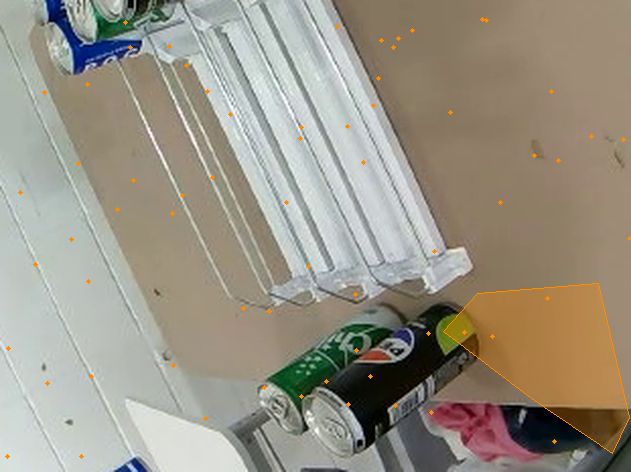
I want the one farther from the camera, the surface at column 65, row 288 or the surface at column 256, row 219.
The surface at column 65, row 288

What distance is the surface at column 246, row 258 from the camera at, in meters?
About 0.79 m

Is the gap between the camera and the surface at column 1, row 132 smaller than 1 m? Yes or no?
No

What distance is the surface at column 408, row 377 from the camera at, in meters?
About 0.51 m

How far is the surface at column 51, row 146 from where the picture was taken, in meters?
About 2.04 m

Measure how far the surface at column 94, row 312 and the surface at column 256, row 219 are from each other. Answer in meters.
About 1.45 m

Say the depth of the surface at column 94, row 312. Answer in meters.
About 2.06 m

